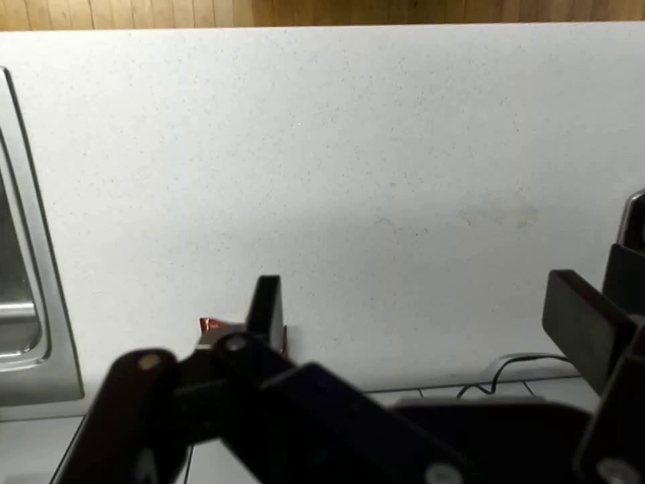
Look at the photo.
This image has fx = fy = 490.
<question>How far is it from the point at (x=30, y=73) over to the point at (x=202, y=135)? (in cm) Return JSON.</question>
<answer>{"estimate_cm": 23.9}</answer>
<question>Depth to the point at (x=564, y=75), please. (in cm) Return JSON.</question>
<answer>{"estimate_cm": 72.6}</answer>
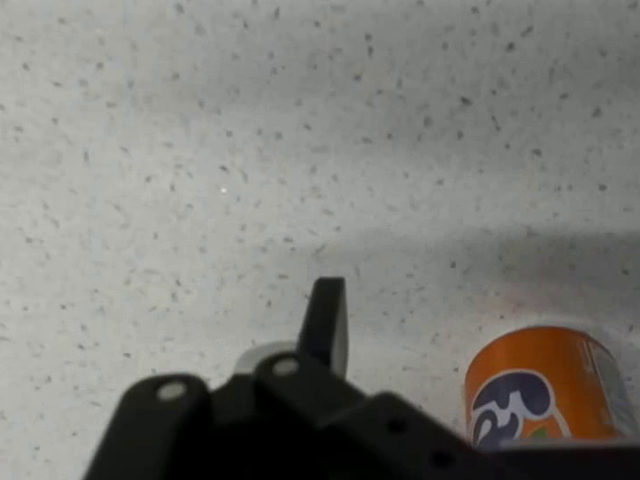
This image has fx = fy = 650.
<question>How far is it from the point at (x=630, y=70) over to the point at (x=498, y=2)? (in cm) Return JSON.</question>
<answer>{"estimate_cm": 4.0}</answer>
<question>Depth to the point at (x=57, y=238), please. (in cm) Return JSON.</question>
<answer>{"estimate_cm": 22.5}</answer>
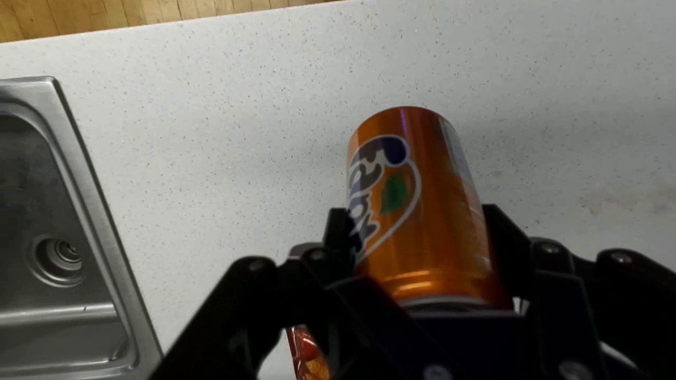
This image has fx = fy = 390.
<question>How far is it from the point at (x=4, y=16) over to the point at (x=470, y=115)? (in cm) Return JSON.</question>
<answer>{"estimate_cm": 154.5}</answer>
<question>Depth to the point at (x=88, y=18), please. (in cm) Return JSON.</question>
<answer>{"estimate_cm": 124.4}</answer>
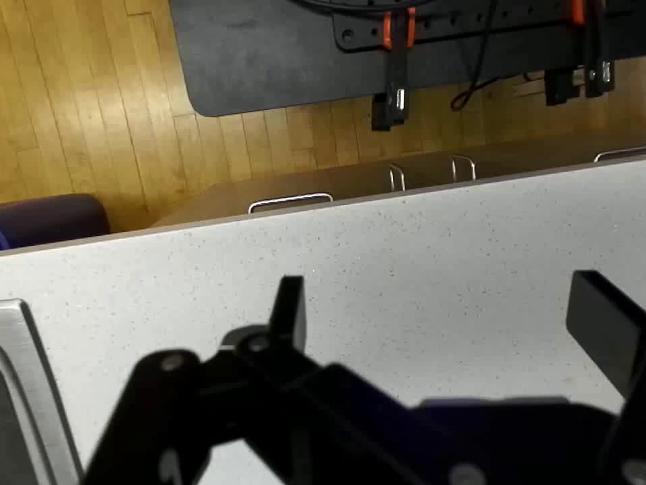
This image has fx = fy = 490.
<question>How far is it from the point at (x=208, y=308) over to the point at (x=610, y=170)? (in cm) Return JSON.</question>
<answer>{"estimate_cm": 41.8}</answer>
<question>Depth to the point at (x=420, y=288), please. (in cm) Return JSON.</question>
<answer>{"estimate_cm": 49.4}</answer>
